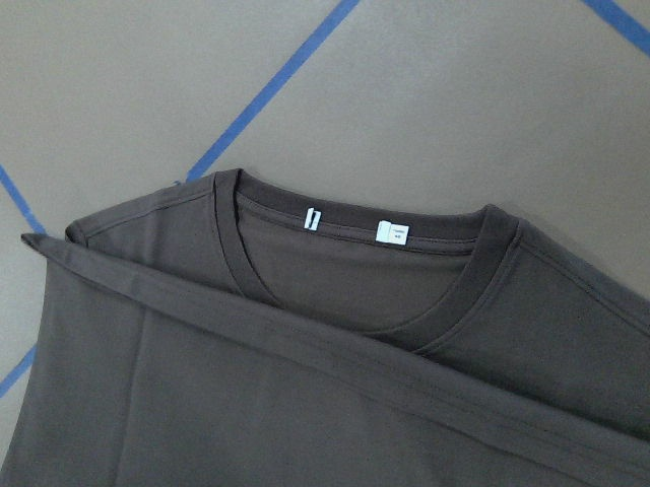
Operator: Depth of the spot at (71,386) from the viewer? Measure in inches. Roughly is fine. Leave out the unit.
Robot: 15
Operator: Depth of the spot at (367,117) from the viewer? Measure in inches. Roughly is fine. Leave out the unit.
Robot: 12
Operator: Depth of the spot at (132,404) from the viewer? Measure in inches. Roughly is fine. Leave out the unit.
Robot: 14
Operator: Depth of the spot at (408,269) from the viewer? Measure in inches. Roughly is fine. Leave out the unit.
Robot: 11
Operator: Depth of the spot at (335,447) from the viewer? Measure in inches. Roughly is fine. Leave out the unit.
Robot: 12
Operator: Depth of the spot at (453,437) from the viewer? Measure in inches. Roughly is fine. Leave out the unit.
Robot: 11
